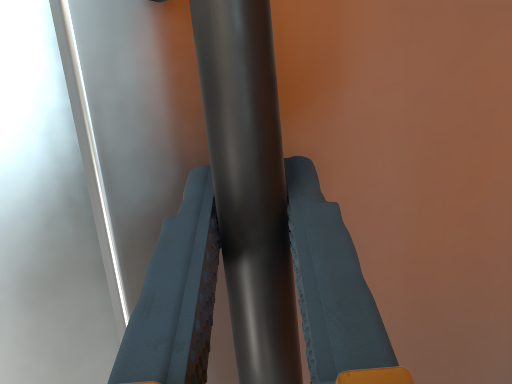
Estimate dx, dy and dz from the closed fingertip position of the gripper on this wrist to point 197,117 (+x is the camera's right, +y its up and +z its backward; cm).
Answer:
(-2.2, 2.6, -1.3)

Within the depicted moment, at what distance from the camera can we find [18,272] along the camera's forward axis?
21.5cm

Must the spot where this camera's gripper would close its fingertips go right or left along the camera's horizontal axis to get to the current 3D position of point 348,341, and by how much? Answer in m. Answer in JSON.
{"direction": "right", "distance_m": 0.018}

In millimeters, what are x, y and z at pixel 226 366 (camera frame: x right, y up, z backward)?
(-14, -82, -211)

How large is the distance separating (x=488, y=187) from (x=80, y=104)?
25.1 cm

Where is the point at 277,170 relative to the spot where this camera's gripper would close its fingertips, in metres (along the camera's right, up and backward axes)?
(0.007, 0.002, 0.041)

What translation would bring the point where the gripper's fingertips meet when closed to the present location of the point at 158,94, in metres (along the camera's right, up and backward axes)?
(-0.036, 0.033, -0.003)

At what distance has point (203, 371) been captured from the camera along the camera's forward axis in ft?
0.31

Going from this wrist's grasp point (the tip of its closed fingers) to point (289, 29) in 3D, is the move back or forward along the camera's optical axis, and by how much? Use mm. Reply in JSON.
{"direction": "forward", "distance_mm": 27}

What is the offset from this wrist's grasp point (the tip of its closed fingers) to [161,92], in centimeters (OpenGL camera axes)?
(-3.5, 3.4, -0.4)

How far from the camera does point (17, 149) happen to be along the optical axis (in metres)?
0.20

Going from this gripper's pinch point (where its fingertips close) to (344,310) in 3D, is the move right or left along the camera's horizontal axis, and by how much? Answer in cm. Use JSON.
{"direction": "right", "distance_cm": 1.9}

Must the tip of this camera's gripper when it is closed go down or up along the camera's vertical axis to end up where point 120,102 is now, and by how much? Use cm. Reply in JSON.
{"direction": "up", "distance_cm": 2.9}

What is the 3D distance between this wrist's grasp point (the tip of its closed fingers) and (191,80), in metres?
0.05

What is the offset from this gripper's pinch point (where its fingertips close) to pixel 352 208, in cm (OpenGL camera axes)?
(5.2, -1.3, -6.5)

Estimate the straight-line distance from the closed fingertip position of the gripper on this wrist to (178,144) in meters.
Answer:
0.04

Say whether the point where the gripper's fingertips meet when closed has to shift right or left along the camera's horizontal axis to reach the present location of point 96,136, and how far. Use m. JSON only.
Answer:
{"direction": "left", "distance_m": 0.057}

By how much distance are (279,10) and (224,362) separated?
160 mm

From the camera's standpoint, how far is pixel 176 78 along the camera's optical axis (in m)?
0.17
